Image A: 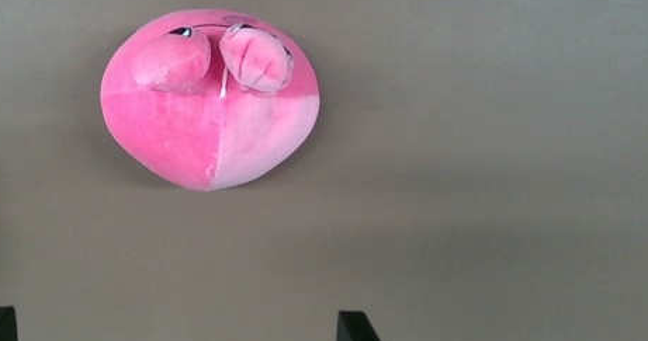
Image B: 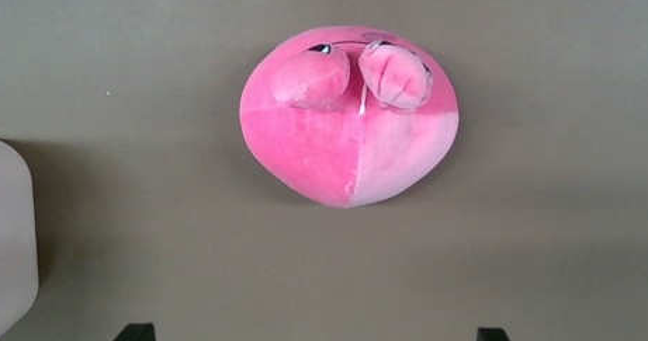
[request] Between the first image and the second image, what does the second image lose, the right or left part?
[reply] right
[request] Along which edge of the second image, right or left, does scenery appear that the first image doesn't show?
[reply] left
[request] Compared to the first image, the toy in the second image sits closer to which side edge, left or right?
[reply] right
